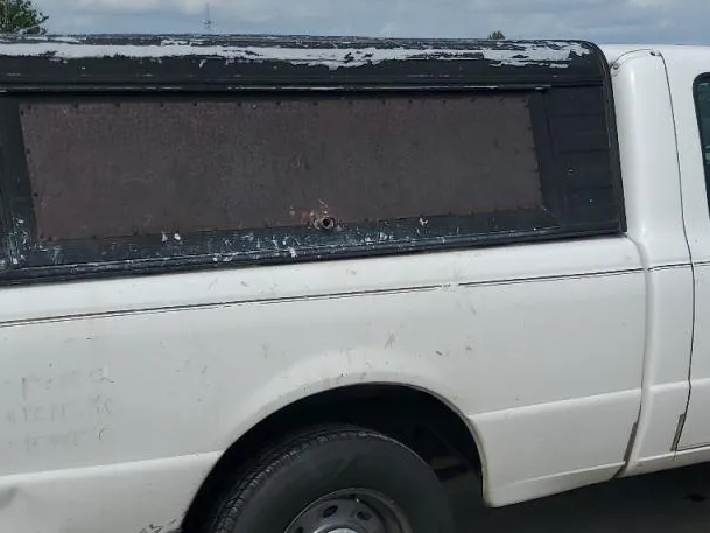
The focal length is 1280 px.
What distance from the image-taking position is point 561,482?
4295mm

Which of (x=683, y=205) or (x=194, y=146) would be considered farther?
(x=683, y=205)

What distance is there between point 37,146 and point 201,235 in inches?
19.4

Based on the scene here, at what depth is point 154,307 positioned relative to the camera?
3491 mm

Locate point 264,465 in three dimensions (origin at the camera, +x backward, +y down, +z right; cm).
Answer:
(-371, 58, -26)

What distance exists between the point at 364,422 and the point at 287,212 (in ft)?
2.59

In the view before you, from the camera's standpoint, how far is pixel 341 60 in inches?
154

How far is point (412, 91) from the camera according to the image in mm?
3998

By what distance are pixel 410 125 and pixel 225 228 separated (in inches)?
27.5

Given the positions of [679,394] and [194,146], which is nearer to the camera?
[194,146]

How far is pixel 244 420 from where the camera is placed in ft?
11.9

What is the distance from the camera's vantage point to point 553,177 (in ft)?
13.7

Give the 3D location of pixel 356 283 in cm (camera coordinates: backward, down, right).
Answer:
(-376, 5, 0)

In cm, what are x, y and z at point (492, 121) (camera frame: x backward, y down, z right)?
(-410, -46, 44)

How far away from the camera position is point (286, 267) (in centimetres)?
371

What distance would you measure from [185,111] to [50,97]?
37 centimetres

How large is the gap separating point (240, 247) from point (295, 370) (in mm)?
382

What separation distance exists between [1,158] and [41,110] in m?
0.17

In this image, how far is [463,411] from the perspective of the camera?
399 cm

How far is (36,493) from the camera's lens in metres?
3.44
